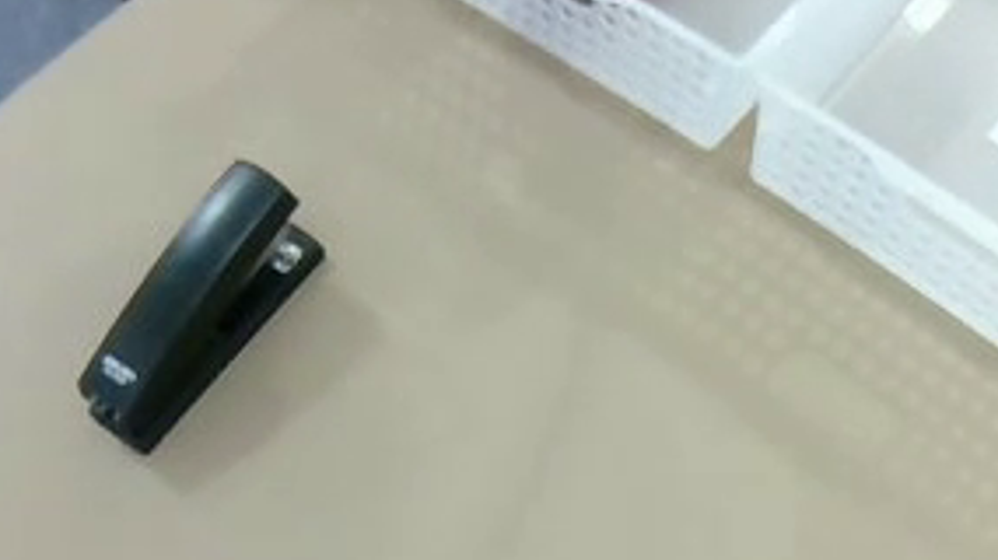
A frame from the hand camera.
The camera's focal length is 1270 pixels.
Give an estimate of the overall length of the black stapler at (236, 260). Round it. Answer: 12 centimeters
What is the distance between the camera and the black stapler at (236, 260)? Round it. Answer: 49 centimeters
